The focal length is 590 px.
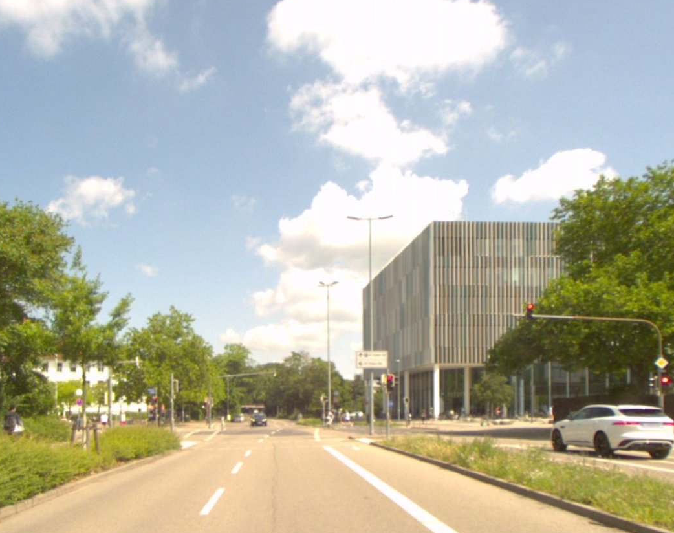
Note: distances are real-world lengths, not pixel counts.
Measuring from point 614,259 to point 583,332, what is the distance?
23.3ft

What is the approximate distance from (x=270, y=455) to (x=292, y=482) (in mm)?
8358

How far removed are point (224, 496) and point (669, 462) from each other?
14.2m

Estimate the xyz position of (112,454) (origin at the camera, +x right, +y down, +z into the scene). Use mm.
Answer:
(-6222, 5018, 14948)

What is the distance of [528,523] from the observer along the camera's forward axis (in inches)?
306

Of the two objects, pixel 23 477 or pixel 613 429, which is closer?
pixel 23 477

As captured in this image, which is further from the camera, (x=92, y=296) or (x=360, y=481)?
(x=92, y=296)

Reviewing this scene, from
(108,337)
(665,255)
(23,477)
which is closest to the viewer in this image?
(23,477)

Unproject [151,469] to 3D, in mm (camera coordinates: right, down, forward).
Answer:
(-5377, 5708, 15678)

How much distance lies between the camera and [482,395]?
67.7 m

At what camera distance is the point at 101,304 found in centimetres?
1465

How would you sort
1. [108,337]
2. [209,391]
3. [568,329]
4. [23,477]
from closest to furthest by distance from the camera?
1. [23,477]
2. [108,337]
3. [568,329]
4. [209,391]

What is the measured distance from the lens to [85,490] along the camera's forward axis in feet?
36.9

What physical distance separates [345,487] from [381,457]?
22.4 ft

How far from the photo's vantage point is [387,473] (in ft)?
45.3

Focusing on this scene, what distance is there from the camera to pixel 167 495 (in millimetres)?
10765

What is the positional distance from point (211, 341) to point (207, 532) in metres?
54.4

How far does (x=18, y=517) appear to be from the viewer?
8153 millimetres

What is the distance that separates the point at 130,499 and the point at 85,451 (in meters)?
4.63

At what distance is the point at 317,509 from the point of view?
29.4 feet

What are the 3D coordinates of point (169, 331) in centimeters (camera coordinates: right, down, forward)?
(-1751, 646, 5963)

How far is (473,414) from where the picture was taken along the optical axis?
7852 cm
